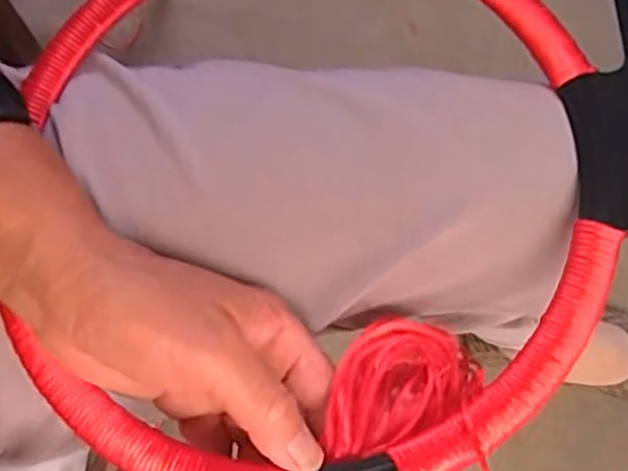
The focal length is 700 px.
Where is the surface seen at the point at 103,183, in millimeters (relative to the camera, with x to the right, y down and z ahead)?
(-90, -22, 303)

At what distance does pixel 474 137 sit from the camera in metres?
0.30

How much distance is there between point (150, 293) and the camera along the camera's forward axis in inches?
10.04

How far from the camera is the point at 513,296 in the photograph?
338 millimetres

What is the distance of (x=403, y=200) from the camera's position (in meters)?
0.29

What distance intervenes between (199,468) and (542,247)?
0.17 m

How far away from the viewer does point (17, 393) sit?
33.6cm

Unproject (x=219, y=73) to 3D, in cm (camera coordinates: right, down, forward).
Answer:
(-4.3, -7.6, 32.8)

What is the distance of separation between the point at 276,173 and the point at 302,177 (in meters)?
0.01

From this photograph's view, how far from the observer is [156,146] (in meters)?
0.30

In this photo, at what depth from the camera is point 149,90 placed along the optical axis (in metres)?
0.32

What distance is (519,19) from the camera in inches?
12.46

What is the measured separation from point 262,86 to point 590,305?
6.64 inches

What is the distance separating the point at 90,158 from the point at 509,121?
0.18 metres

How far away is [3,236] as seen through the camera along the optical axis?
265 mm

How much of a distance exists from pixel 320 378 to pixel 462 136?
0.390 ft

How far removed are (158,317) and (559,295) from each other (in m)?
0.16

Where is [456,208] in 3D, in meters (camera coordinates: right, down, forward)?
(0.059, -0.011, 0.285)
